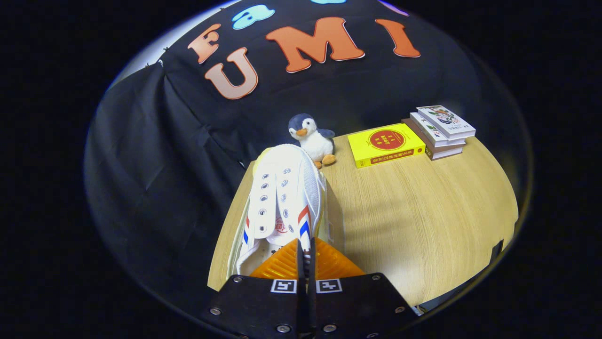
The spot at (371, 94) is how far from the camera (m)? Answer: 0.582 m
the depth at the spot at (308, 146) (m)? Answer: 0.541 m
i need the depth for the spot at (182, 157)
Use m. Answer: 0.749 m
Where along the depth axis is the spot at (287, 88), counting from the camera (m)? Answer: 0.623 m
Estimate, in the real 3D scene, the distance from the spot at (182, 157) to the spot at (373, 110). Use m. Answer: 1.147 m
